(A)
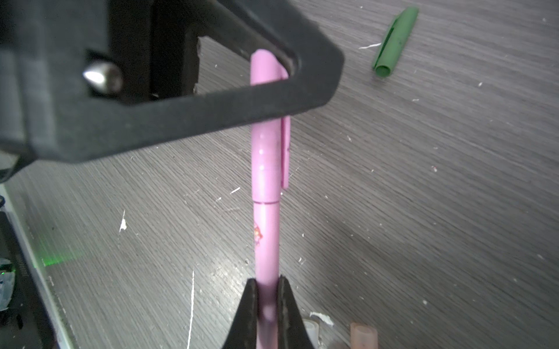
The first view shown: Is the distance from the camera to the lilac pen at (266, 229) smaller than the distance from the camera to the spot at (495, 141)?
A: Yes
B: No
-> A: Yes
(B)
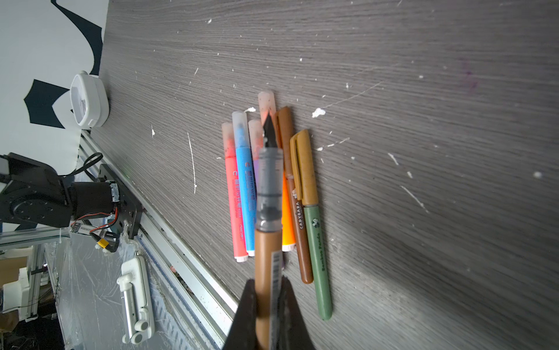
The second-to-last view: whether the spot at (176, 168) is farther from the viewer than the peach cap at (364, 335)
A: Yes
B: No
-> A: Yes
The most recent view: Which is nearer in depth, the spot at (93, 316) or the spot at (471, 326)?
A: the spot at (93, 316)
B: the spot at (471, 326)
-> B: the spot at (471, 326)
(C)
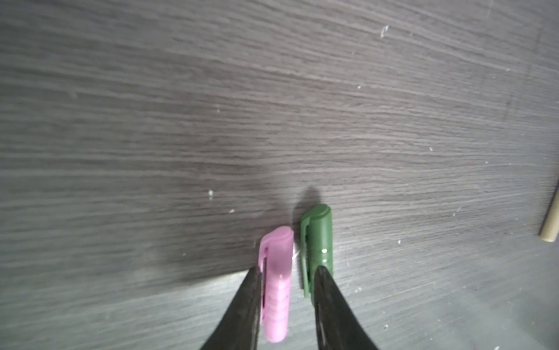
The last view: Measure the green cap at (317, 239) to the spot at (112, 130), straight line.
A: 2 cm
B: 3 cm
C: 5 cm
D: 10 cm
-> D: 10 cm
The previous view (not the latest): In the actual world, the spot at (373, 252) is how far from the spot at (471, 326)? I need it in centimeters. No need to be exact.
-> 6 cm
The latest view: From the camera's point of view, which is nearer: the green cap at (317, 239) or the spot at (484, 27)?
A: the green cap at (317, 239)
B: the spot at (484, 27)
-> A: the green cap at (317, 239)
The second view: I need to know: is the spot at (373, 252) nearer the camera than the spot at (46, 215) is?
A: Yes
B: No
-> A: Yes
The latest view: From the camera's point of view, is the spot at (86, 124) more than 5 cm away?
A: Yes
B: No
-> A: Yes
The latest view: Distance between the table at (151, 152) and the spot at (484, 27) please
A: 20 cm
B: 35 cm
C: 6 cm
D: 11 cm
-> A: 20 cm
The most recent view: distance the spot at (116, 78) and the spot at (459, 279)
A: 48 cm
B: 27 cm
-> B: 27 cm
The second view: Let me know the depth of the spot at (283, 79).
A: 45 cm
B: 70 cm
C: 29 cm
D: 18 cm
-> D: 18 cm
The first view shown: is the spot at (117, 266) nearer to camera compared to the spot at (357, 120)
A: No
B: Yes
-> A: No
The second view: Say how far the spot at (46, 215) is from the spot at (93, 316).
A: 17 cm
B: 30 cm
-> B: 30 cm
